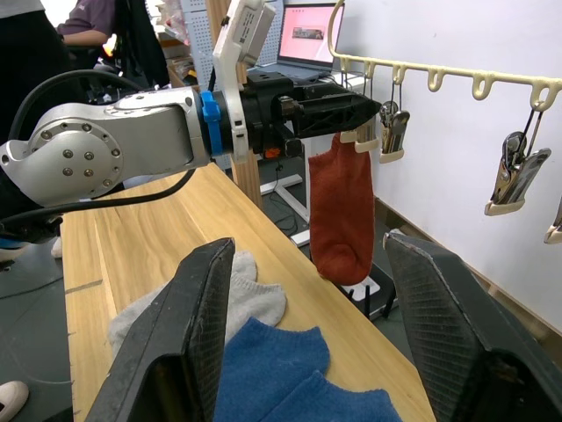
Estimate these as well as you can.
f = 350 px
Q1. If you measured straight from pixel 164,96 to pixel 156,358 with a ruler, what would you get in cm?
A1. 21.6

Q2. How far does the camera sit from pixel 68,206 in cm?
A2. 22.7

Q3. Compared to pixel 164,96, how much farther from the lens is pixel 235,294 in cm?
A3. 15.7

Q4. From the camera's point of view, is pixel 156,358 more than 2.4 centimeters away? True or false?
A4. True.

